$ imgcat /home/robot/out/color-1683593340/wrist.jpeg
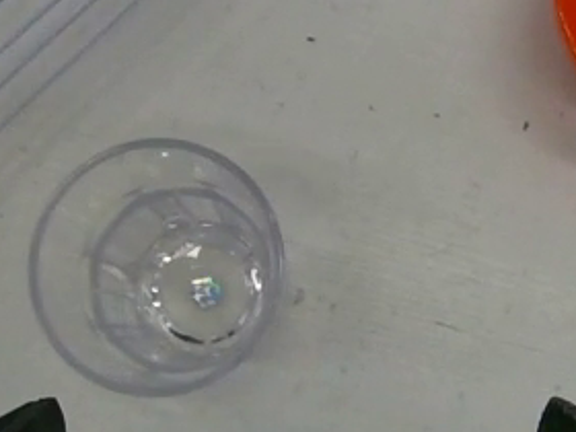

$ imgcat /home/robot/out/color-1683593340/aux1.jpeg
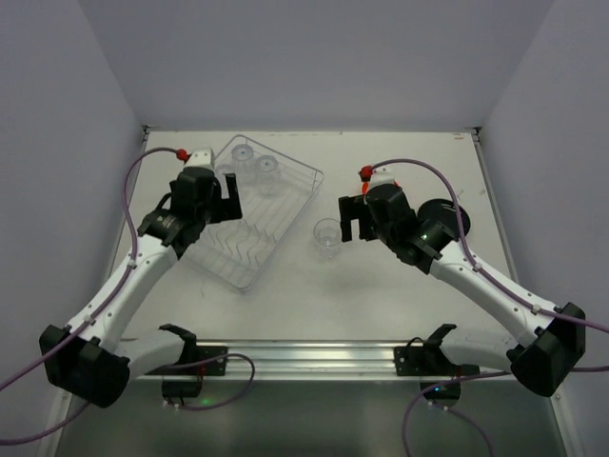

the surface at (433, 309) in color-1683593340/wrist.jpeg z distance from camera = 13.1 inches.
